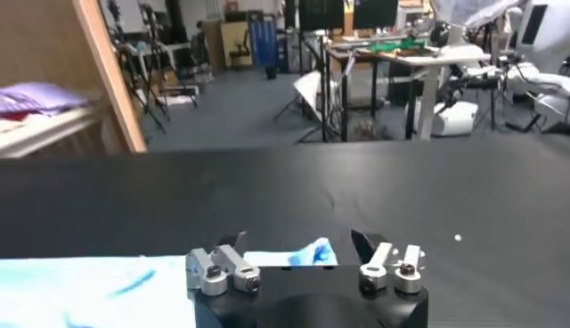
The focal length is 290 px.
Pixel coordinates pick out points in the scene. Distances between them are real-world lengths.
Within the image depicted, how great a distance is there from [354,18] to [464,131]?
1.862 metres

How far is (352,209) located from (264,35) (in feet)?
24.926

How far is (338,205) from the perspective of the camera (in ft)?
1.134

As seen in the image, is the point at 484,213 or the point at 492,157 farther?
the point at 492,157

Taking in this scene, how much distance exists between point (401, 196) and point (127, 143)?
952 millimetres

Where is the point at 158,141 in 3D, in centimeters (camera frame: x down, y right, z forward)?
(-28.2, -130.4, 298.5)

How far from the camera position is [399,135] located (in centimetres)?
257.9

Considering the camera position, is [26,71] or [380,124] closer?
[26,71]

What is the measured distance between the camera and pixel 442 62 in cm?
121.5

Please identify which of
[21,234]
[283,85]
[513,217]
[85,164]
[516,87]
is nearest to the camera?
[513,217]

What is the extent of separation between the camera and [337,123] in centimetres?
240.8

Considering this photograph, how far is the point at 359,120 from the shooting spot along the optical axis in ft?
9.535

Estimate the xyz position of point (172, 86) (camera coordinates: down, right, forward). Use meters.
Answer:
(-1.393, -1.925, 4.918)

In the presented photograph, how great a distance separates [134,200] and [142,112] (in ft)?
12.668

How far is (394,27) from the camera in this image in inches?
141.32

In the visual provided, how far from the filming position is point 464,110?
236.3 cm

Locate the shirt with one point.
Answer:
(98, 291)

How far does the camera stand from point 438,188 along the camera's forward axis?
14.09 inches
